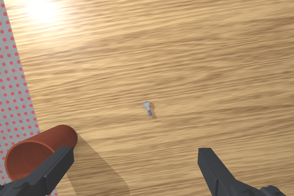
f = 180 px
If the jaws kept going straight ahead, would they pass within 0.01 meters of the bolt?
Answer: no
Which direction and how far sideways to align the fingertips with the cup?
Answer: Lining my fingers up with the cup takes a sideways move of 0.207 meters to the left.
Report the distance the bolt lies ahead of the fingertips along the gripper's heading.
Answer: The forward offset of the bolt from the gripper's fingertips along the approach axis is 0.246 meters.
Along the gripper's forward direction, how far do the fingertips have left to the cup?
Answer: Only counting the approach direction, the cup is forward of the fingertip plane by 0.199 meters.
